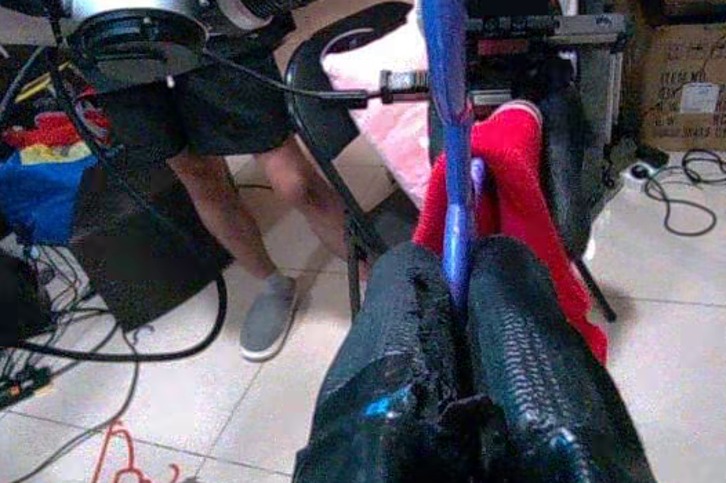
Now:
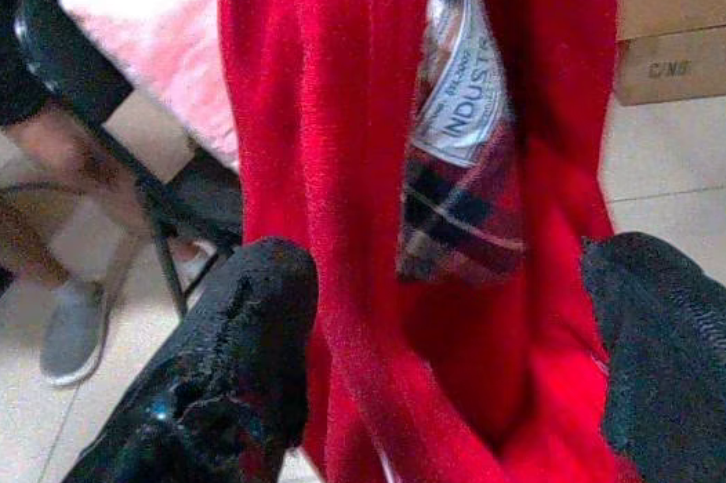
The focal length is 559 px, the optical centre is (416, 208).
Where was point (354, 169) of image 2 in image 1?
moved
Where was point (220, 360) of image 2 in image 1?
on the gripper
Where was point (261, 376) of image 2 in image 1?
on the gripper
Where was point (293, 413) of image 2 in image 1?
on the gripper
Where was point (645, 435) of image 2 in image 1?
on the gripper
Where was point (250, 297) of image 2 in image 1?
on the gripper
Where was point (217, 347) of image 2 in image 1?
on the gripper
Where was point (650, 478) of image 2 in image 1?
on the gripper
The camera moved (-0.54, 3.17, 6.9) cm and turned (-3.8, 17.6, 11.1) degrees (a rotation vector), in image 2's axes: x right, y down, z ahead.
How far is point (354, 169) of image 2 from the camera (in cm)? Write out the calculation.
Same point in image 1: it moved, so can't triangulate
Estimated depth ≈ 11.6 cm
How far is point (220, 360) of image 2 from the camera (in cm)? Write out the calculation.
Same point in image 1: it moves with the camera, so can't triangulate
Estimated depth ≈ 6.6 cm
